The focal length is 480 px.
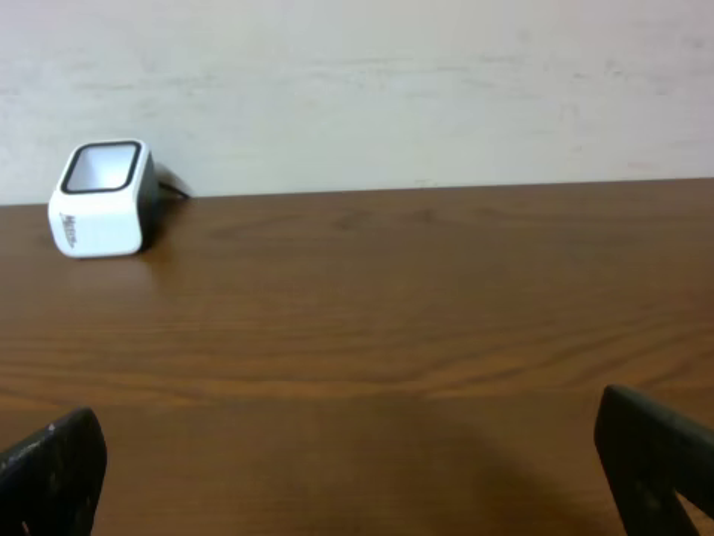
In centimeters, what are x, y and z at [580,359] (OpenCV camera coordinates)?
(15.8, 6.5, 34.7)

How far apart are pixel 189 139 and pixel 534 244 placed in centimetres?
41.1

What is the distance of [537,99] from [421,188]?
0.167 m

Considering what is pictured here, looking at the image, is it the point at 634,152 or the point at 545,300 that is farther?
the point at 634,152

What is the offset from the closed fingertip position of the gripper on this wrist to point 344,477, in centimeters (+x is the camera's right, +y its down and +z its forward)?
(-0.3, 8.2, 17.4)

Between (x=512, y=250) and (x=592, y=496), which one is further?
(x=512, y=250)

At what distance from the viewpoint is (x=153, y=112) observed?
55.6 centimetres

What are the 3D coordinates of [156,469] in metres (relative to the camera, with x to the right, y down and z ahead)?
(-0.116, 0.117, 0.273)

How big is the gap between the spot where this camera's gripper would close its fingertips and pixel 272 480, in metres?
0.197

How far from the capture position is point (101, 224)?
0.464 meters

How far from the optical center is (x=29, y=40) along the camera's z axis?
0.512 m

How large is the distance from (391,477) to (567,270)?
27.4 centimetres

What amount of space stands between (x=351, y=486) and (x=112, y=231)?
35.3 centimetres

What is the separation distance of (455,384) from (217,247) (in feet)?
0.947

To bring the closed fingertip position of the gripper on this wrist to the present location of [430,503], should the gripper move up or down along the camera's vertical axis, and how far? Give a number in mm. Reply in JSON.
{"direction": "down", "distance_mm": 90}

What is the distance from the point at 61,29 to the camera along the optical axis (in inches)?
19.97

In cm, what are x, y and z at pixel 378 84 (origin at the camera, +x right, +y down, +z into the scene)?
(2.4, -21.0, 55.0)

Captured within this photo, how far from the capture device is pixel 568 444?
286mm

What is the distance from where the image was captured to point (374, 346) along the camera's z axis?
36.3 centimetres

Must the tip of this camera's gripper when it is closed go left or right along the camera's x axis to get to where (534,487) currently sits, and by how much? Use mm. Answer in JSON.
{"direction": "right", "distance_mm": 99}

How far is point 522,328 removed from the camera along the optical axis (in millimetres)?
378

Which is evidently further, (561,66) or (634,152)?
(634,152)

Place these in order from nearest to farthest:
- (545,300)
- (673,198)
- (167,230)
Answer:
(545,300) → (167,230) → (673,198)

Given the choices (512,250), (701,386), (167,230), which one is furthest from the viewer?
(167,230)

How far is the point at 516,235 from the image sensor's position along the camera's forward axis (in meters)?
0.507

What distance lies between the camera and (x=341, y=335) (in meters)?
0.373

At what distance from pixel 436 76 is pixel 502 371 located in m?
0.358
